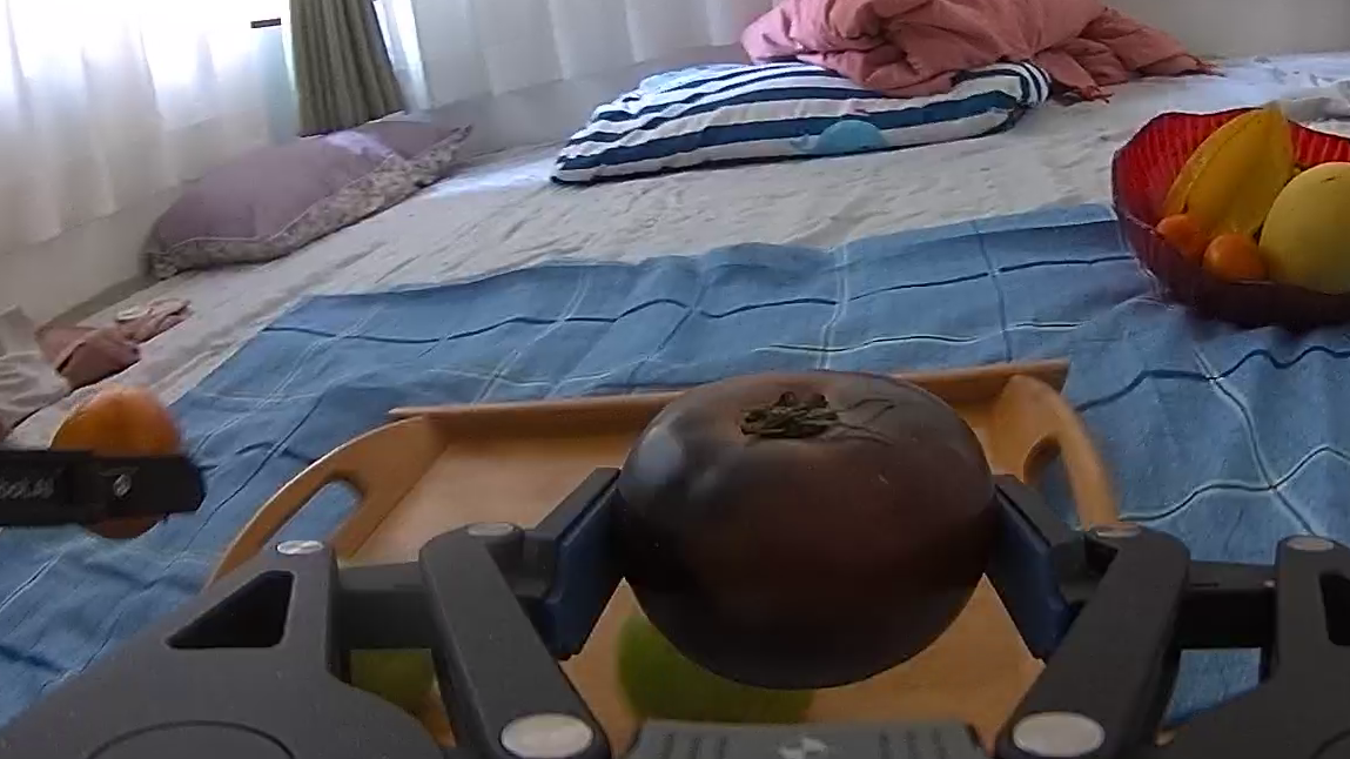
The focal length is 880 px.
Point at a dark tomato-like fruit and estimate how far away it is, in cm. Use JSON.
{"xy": [806, 539], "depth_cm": 11.0}
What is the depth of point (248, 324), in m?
0.81
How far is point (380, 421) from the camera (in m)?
0.50
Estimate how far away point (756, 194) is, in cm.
102.3
